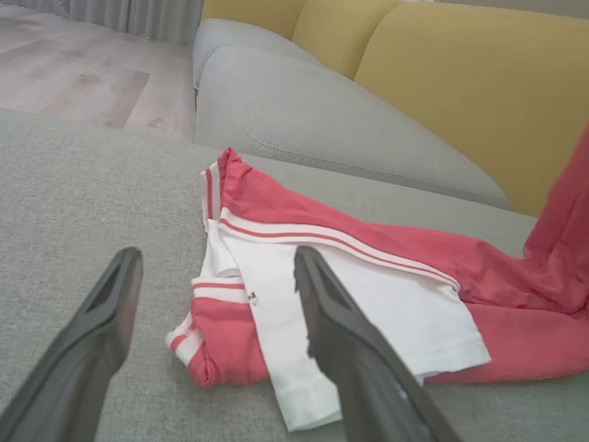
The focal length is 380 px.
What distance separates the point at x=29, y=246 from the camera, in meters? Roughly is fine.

0.19 m

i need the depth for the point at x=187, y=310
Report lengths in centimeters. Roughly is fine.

20 cm

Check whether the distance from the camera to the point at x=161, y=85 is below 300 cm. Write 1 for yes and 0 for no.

1

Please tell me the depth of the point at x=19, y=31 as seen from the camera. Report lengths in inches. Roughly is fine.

80 in

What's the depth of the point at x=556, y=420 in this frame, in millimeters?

234 mm

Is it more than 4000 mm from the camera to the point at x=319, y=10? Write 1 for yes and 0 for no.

0

